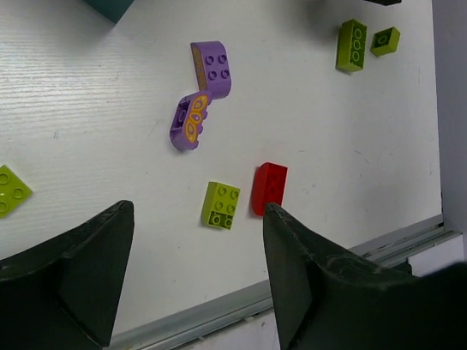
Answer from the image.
**Question:** Which one is the hand closer to, the yellow-green lego @ (1, 191) or the green brick @ (353, 34)?
A) the yellow-green lego
B) the green brick
**Answer:** A

